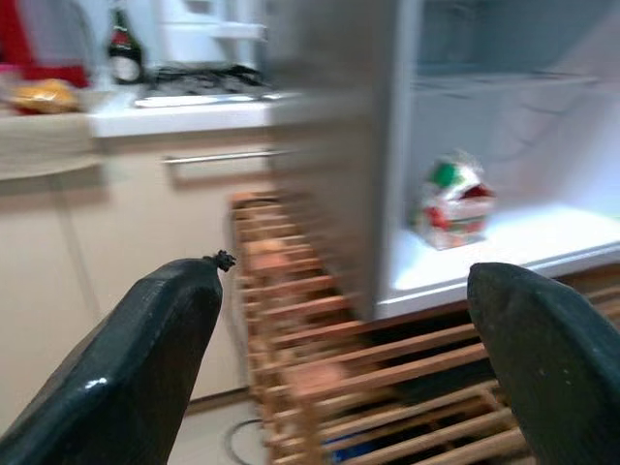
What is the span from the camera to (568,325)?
0.065 meters

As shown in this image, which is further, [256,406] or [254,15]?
[256,406]

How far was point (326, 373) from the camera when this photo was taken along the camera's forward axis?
1.173 ft

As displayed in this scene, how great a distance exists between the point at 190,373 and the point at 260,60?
0.995 metres

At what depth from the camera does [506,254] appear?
0.469 m

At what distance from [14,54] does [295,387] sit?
954 mm

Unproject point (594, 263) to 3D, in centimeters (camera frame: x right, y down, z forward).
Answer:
(35.7, 3.8, 49.4)

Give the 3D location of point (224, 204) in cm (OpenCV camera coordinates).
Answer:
(-17.4, -5.4, 76.6)

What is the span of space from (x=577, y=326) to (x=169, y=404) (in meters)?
0.072

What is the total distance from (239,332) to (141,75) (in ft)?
2.253

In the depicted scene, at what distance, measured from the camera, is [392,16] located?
27.7 cm

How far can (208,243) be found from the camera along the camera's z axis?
2.585 feet

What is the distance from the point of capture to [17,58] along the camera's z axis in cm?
84.3

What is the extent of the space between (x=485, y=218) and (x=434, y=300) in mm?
126

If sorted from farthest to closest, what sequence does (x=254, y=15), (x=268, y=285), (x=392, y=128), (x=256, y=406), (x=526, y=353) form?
1. (x=256, y=406)
2. (x=254, y=15)
3. (x=268, y=285)
4. (x=392, y=128)
5. (x=526, y=353)

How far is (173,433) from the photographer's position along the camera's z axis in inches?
2.94

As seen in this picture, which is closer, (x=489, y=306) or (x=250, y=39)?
(x=489, y=306)

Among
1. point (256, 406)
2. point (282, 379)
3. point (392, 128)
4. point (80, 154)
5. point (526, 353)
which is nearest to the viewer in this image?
point (526, 353)

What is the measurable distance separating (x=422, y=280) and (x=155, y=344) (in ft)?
1.279

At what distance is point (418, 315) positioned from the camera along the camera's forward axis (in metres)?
0.431

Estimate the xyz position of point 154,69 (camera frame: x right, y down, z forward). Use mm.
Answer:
(-380, -392, 931)

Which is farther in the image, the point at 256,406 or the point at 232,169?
the point at 256,406

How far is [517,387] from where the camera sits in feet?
0.263
